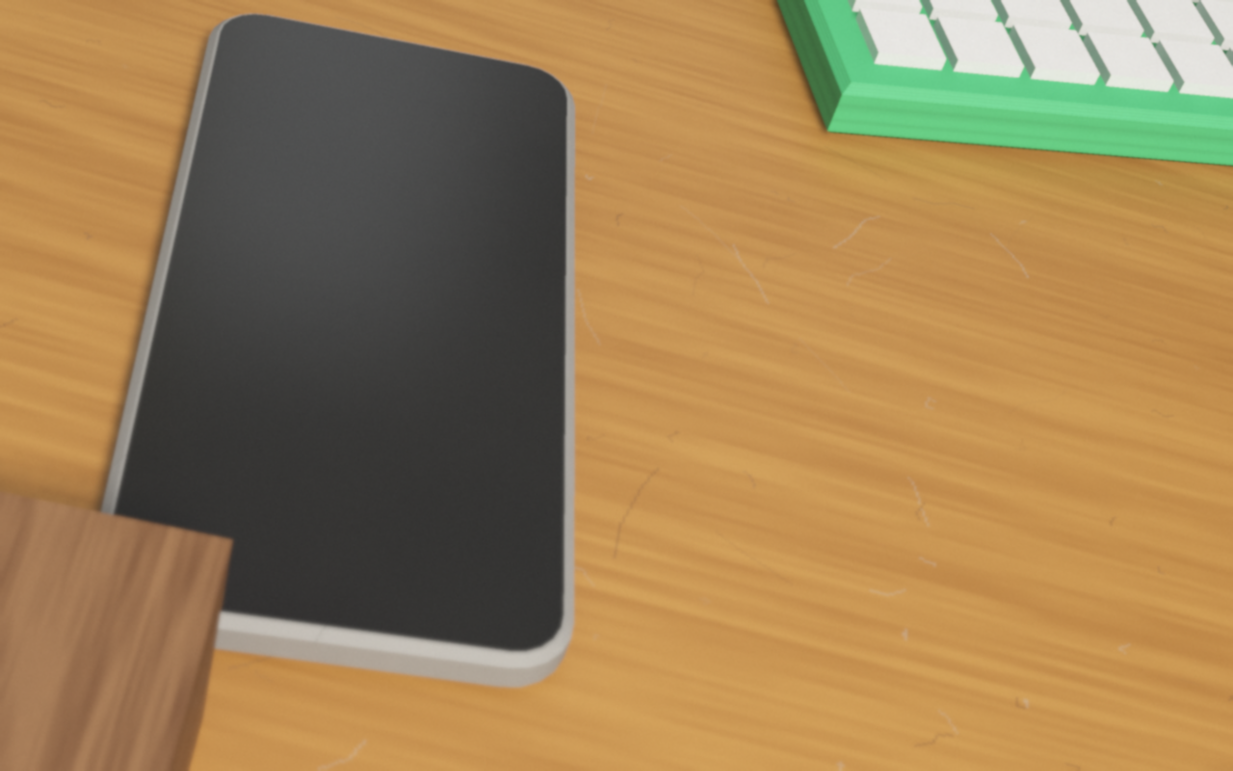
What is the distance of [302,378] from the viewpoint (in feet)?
1.066

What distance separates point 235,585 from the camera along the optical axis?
0.292 m

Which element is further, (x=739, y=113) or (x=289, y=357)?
(x=739, y=113)

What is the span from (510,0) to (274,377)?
140mm

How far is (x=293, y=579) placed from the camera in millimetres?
295

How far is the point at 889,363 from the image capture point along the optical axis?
377mm

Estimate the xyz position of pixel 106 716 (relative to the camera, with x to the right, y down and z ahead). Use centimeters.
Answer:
(-6.1, 4.0, 23.3)

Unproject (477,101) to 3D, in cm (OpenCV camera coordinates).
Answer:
(-2.8, -5.7, 38.9)

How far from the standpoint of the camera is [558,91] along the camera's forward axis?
398 millimetres

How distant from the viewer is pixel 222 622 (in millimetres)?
288

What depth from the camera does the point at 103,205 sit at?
0.354 meters

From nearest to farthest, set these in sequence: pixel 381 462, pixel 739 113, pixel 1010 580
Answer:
pixel 381 462, pixel 1010 580, pixel 739 113

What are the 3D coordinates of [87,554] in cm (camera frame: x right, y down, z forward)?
(-6.8, 2.2, 24.9)

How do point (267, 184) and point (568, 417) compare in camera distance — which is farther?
point (267, 184)

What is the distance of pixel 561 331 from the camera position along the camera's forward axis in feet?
1.142

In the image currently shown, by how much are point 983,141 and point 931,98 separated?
0.019 m

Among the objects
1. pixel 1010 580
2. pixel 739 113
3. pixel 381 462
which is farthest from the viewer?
pixel 739 113

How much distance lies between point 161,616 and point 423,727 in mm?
59

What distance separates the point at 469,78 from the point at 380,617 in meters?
0.139

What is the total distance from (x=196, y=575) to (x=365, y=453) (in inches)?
2.69

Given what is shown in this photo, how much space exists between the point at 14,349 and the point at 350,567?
0.239 feet

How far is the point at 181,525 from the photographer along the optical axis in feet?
0.976
